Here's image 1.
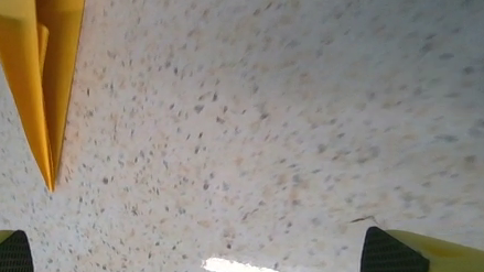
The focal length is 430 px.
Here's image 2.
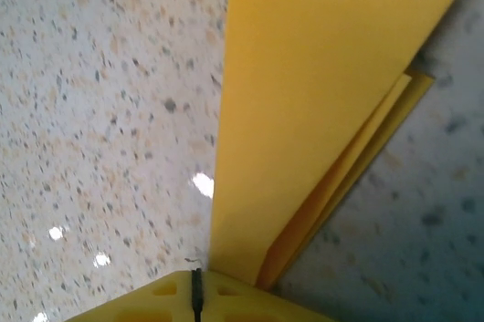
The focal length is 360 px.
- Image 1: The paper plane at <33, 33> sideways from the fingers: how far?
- Left: 86 mm.
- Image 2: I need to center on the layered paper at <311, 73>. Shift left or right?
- Right.
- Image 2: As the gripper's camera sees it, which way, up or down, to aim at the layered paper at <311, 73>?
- Up.
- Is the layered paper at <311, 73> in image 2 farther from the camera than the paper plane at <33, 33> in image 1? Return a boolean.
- False
